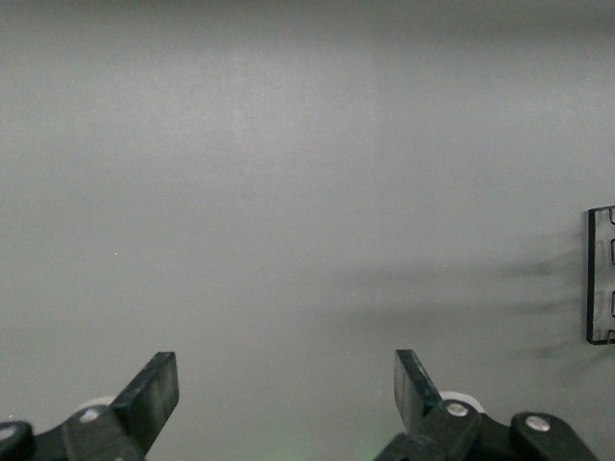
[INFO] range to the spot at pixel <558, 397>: 63 centimeters
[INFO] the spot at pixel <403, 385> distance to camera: 14 centimeters
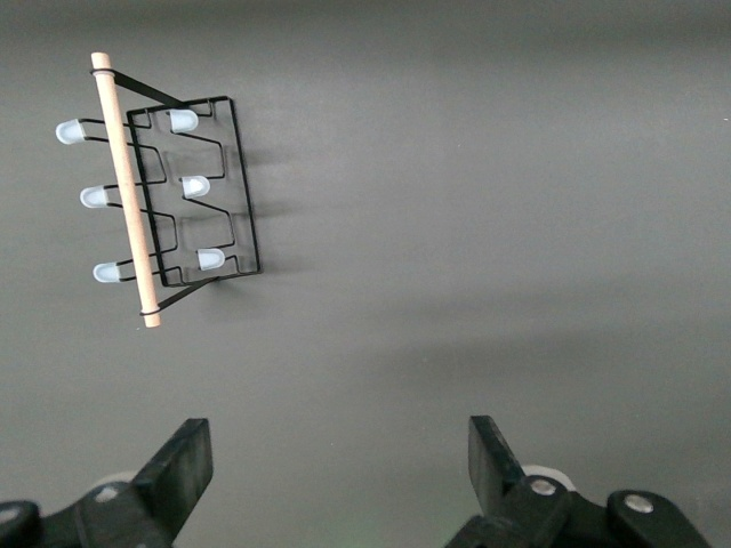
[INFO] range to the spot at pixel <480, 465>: 14 centimeters
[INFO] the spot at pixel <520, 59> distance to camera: 56 centimeters
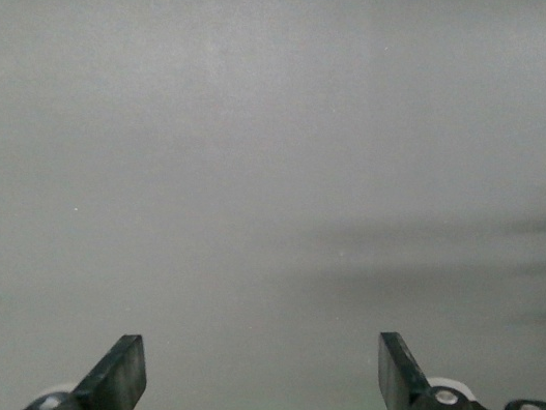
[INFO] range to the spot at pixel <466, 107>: 54 centimeters
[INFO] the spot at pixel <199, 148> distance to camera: 58 centimeters
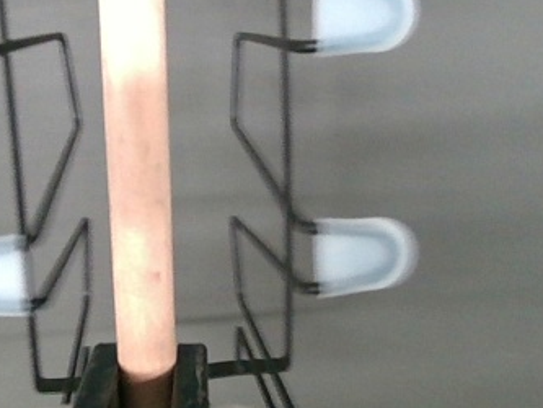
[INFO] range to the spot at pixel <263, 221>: 46 centimeters
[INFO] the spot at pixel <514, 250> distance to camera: 48 centimeters
